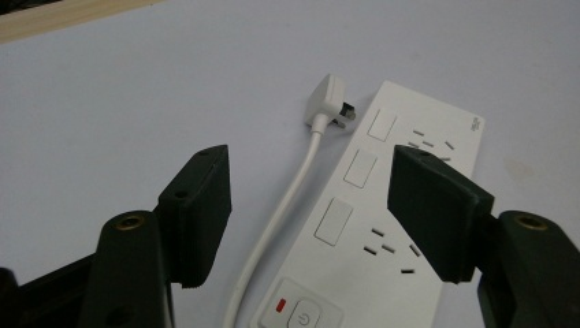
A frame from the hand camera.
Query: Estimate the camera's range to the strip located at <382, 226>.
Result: around 7.2 inches
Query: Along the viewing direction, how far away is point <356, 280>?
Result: around 6.6 inches
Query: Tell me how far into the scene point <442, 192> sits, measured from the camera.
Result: around 3.3 inches
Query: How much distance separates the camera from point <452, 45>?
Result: around 12.3 inches
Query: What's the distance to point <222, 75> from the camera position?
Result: around 11.2 inches
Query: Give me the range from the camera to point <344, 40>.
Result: around 12.4 inches
